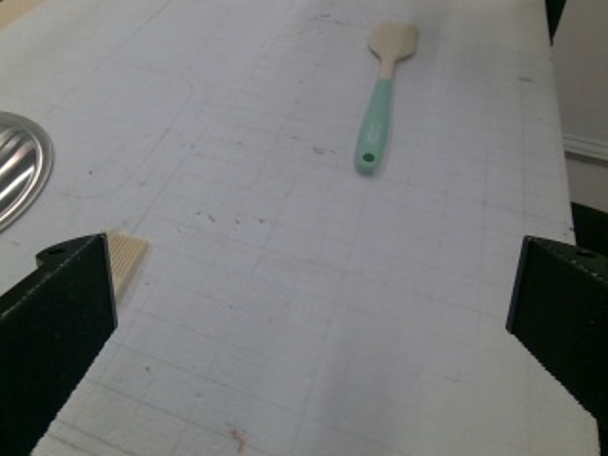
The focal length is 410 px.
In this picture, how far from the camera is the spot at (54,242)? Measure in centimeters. I'd say 23.1 centimeters.
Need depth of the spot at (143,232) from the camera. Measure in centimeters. Estimated at 23.9 centimeters.
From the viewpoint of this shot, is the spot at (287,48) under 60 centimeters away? Yes
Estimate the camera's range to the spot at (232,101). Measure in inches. I'd estimate 12.6 inches.
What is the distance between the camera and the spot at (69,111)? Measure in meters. Maybe 0.306 meters.
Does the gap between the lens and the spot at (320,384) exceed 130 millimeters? Yes
